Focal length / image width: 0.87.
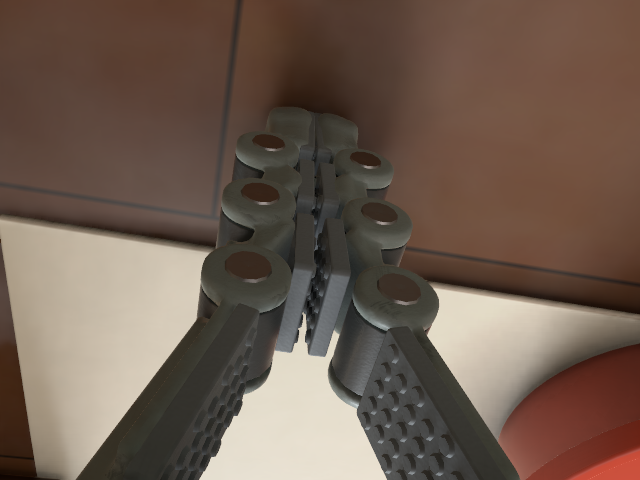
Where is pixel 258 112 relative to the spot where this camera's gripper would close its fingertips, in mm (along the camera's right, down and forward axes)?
(-14, -18, 8)

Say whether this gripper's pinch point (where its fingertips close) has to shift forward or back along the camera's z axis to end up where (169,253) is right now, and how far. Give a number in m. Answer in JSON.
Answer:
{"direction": "forward", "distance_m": 0.030}

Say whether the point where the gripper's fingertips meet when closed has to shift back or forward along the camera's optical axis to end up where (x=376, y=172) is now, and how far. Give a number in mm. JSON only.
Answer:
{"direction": "back", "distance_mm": 18}

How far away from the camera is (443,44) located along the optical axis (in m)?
0.15

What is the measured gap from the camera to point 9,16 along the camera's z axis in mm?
140

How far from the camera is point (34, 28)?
142 mm

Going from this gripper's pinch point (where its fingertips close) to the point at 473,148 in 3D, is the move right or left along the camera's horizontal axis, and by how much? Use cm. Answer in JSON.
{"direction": "right", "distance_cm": 4.9}

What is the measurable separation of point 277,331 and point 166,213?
9.1cm

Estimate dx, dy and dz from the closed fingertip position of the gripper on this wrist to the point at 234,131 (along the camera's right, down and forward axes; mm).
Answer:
(-21, -13, 11)

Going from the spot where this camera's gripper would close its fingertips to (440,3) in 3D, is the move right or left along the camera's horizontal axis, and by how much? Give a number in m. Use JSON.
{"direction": "right", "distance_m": 0.034}

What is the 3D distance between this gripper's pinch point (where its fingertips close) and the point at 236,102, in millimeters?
29

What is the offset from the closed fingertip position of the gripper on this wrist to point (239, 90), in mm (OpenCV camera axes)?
(-19, -23, 4)

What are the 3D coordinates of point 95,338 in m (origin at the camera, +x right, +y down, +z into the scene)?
(-0.081, 0.035, 0.201)

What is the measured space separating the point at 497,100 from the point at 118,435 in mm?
131

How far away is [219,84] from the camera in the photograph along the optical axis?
0.15 meters

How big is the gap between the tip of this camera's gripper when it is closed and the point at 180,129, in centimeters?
4.0

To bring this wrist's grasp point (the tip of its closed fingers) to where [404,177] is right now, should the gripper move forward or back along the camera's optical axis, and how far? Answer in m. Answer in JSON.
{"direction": "forward", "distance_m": 0.021}

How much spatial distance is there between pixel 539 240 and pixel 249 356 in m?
0.13

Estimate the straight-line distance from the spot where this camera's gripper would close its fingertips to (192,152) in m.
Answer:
0.04

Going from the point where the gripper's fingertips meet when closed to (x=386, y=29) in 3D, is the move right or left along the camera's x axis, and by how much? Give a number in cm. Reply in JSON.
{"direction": "right", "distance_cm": 2.1}
